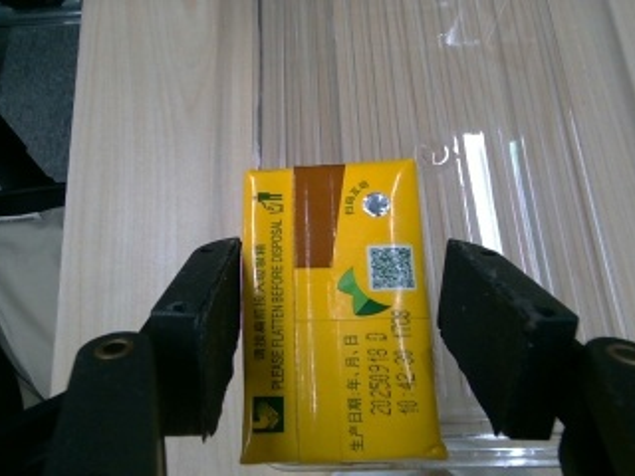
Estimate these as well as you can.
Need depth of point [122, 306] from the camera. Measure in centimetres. 20.4cm
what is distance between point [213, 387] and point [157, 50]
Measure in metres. 0.234m
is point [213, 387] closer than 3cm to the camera no
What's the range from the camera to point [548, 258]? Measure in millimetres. 207mm
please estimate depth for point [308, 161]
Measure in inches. 8.9in
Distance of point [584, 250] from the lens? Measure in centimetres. 20.8cm
